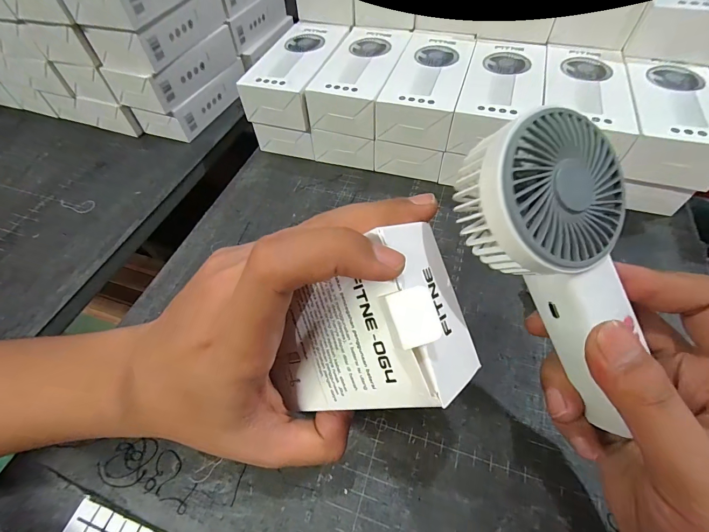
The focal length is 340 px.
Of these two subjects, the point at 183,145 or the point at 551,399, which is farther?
the point at 183,145

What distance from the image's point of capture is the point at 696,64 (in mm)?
309

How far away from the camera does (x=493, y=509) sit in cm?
19.4

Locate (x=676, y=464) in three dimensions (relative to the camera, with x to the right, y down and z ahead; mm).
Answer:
(110, 67, 115)

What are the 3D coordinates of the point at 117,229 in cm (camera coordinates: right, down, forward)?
(-23.5, -3.6, 33.4)

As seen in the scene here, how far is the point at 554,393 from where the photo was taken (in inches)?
6.24

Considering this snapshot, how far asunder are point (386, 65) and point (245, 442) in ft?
1.12

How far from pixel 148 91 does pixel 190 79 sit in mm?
52

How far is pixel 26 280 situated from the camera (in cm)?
30.2

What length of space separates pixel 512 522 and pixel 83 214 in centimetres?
44.8

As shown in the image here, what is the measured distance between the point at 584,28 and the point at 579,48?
0.060 ft

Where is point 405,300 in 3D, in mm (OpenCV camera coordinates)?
(18, 12, 118)

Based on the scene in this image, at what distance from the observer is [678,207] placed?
0.30 m

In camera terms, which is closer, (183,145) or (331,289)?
(331,289)

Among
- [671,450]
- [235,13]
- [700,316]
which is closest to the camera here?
[671,450]

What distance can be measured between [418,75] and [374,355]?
0.29 metres

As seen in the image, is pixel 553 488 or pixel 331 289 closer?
pixel 331 289

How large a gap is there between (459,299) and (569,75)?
0.23m

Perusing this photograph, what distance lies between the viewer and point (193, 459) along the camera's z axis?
0.22 m

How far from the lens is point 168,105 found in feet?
1.23

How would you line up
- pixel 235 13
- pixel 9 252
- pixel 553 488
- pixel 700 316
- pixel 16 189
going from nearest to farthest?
pixel 700 316 < pixel 553 488 < pixel 9 252 < pixel 16 189 < pixel 235 13

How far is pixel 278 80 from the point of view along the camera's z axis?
327 mm

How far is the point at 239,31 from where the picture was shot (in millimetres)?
445
